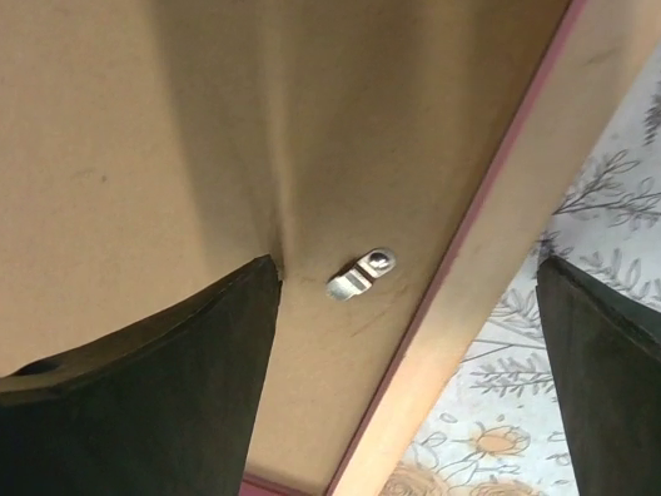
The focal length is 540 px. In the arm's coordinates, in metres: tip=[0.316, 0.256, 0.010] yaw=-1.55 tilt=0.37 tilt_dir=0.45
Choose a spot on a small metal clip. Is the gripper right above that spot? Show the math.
Small metal clip: pixel (376, 263)
Spot straight below the gripper: (408, 261)
Gap right in the picture ≈ -0.009 m
Gap up in the picture ≈ -0.001 m
Picture right, in the arm's axes = (cos(yaw), sin(yaw)) = (cos(-1.55), sin(-1.55)) = (0.021, -1.000)
Picture up, in the arm's axes = (-sin(yaw), cos(yaw)) = (1.000, 0.021)
Move = gap right × picture right + gap up × picture up = -0.009 × (0.021, -1.000) + (-0.001) × (1.000, 0.021) = (-0.001, 0.009) m
New position = tip + move = (0.316, 0.256) + (-0.001, 0.009) = (0.315, 0.265) m
Distance to move = √((-0.001)² + 0.009²) = 0.009 m
Lined up (within 0.02 m)? 0.009 < 0.02, so yes
